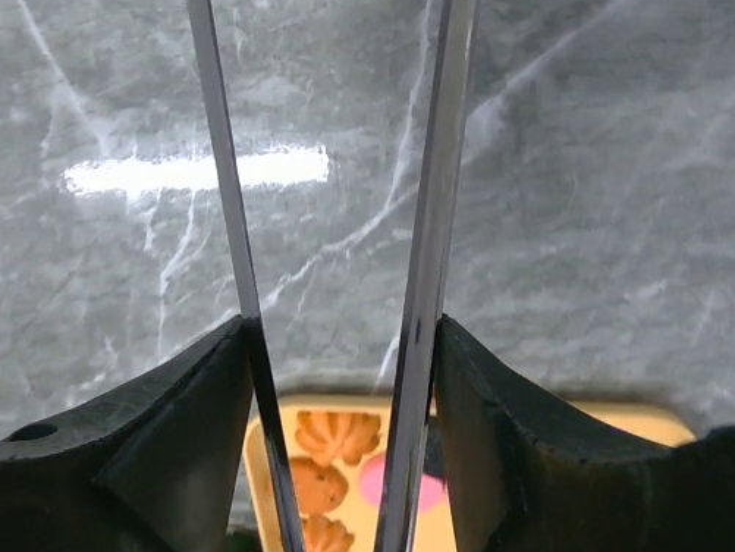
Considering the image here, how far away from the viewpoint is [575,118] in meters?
0.202

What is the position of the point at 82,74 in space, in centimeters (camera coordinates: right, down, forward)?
(-10.3, -7.3, 20.4)

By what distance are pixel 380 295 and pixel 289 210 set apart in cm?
5.4

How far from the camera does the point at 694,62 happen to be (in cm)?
18.9

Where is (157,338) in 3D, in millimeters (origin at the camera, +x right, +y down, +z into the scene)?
(-99, 29, 273)

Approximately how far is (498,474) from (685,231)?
0.623 ft

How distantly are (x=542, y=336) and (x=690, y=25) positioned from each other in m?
0.134

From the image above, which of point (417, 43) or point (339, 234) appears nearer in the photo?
point (417, 43)

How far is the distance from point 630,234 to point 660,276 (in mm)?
26

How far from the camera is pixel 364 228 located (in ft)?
0.762

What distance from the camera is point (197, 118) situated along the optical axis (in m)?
0.211

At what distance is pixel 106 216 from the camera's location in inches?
9.33

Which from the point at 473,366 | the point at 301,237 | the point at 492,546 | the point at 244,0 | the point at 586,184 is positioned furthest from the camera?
the point at 301,237

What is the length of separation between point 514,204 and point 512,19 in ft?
0.223

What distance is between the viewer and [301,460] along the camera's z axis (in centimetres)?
30.7

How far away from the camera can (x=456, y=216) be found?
0.227 m

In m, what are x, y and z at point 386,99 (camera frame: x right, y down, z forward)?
(0.007, -0.063, 0.203)

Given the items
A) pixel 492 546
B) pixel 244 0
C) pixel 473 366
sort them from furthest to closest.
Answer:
pixel 244 0
pixel 473 366
pixel 492 546

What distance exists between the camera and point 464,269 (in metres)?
0.240

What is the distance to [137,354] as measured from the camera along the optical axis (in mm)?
279

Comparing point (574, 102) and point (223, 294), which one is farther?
point (223, 294)

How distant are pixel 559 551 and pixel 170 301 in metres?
0.229

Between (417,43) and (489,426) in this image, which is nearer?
(489,426)
